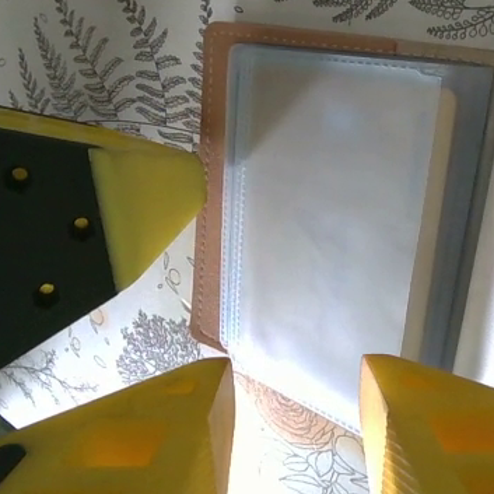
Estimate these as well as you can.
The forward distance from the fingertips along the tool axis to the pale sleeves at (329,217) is 56 mm.
